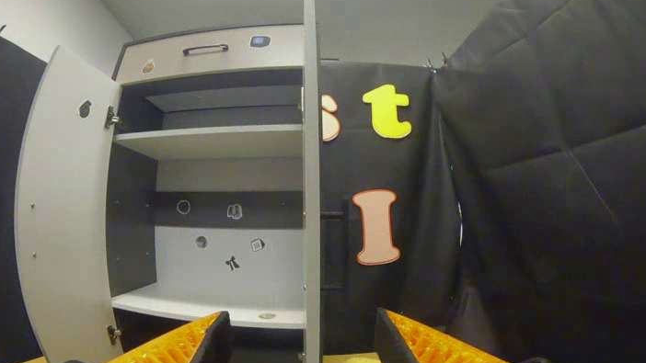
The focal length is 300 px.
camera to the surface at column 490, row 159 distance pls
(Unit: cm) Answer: 74.6 centimeters
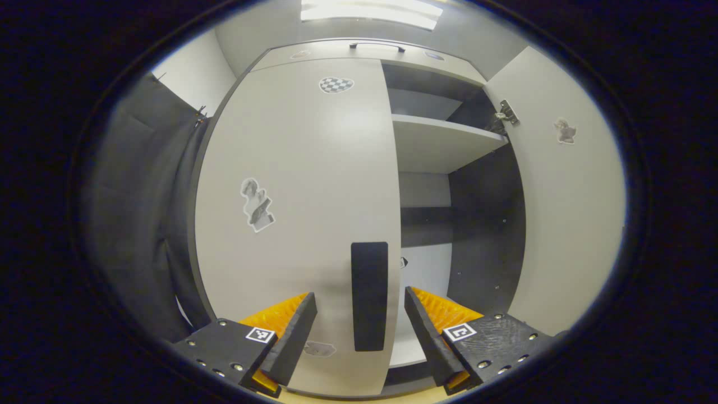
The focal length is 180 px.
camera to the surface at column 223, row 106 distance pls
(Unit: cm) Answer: 20.4 centimeters
